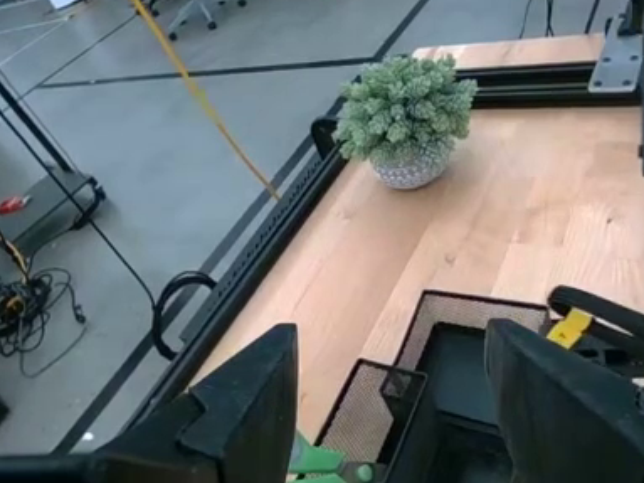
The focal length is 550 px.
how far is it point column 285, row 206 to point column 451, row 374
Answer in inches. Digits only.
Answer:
13.0
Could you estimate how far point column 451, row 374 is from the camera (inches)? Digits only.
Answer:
17.4
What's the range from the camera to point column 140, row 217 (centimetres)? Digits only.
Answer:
263.1
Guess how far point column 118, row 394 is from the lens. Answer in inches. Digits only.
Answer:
72.0
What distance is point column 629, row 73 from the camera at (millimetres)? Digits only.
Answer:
618
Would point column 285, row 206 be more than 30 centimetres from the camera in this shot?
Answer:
Yes.
